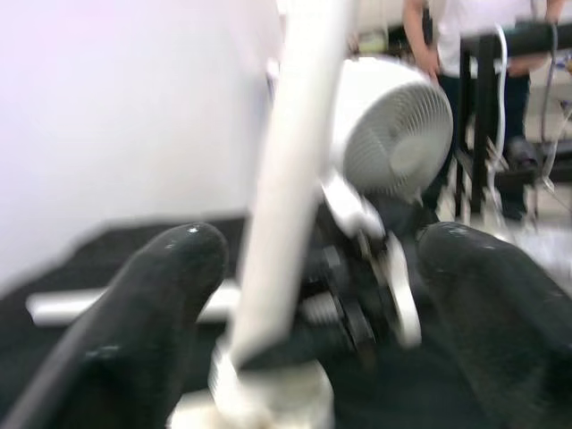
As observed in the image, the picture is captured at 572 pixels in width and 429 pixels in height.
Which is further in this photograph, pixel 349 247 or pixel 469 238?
pixel 349 247

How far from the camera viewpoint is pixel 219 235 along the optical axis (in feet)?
0.316

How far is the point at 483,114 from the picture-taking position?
2.670ft

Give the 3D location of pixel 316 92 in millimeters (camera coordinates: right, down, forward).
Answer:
(18, -66, 202)

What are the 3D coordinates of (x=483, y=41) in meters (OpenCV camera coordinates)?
(0.425, -0.361, 0.762)

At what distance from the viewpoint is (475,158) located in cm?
85.6

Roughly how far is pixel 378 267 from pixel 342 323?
0.035 metres

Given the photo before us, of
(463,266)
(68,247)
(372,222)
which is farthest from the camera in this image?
(68,247)

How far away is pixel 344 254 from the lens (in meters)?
0.191

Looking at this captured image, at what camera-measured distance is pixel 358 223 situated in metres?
0.179

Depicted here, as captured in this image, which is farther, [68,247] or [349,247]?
[68,247]

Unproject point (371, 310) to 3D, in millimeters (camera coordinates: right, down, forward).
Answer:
(44, 52, 183)

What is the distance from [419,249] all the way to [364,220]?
0.070m

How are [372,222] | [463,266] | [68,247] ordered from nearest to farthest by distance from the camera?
1. [463,266]
2. [372,222]
3. [68,247]

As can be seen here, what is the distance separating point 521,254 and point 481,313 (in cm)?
1.6

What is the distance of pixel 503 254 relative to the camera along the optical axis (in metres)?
0.075

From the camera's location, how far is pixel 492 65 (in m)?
0.771

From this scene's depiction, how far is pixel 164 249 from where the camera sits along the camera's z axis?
3.17 inches

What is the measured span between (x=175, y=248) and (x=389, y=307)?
13.3 centimetres

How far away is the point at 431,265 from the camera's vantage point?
93 mm

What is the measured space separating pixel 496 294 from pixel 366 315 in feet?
0.399

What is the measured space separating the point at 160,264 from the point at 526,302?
7.0 cm

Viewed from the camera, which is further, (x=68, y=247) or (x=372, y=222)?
(x=68, y=247)
